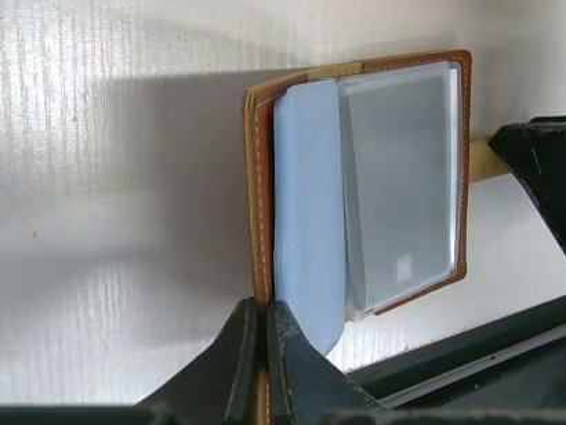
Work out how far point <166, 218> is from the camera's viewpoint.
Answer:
It's about 17 cm away.
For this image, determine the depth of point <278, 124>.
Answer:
About 14 cm.
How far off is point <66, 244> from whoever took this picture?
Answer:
Roughly 16 cm from the viewpoint.
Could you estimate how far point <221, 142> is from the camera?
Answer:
Around 18 cm.
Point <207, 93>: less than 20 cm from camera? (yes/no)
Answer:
Yes
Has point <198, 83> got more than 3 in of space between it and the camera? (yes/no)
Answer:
Yes
